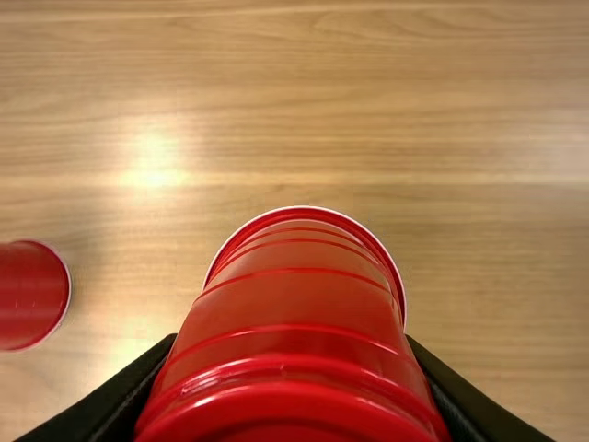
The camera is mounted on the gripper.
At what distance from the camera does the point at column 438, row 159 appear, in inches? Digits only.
12.4

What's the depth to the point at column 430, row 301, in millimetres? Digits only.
292

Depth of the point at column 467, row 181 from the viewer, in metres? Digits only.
0.309

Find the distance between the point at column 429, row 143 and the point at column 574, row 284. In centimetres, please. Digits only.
16.5

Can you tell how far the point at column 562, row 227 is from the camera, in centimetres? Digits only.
29.8

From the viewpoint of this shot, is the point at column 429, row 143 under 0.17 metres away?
Nope

